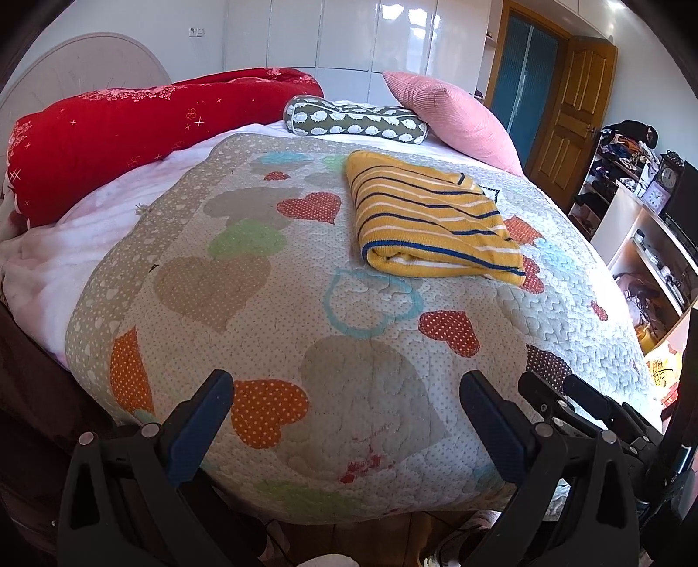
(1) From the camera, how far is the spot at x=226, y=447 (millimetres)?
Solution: 159 millimetres
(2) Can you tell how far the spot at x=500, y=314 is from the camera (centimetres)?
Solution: 25.4 centimetres
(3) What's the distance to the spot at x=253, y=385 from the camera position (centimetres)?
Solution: 18.3 centimetres
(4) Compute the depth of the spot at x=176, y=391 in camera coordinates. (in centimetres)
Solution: 17.1 centimetres
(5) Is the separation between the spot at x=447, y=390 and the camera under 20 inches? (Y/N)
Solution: Y
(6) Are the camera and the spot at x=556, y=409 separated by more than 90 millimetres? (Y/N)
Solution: Y
